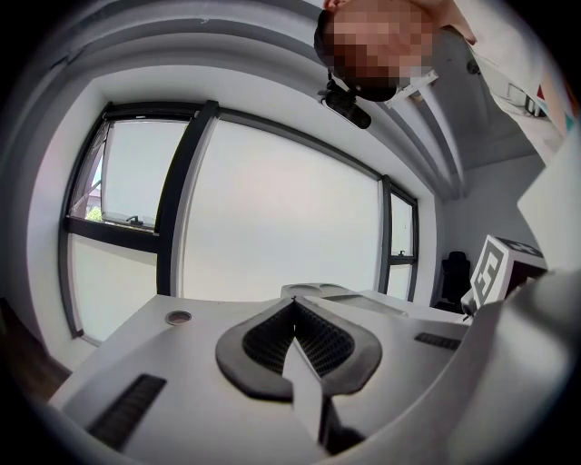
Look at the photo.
Please report the distance between the lens and the surface at <269, 218>. Tell me briefly.
About 80.1 cm from the camera.

From where the camera stands, is the surface at <351, 144> or the surface at <398, 274> closer? Answer in a sentence.
It looks like the surface at <351, 144> is nearer.

How long would a straight line from the surface at <317, 143> to the surface at <351, 144> be? Answer in a sentence.
It comes to 27.8 cm.

How far from the camera would you say the surface at <295, 217> is? Answer in a sentence.
I'd estimate 86.9 cm.

Is the surface at <353, 228> nearer than 260 cm to the camera or not? Return a boolean.
true

Guess how far the surface at <317, 143> is from the lens. Answer in a sentence.
That's 92.5 cm.

How much distance separates the camera from the surface at <318, 169>? Answer in a sentence.
I'd say 96.8 cm.

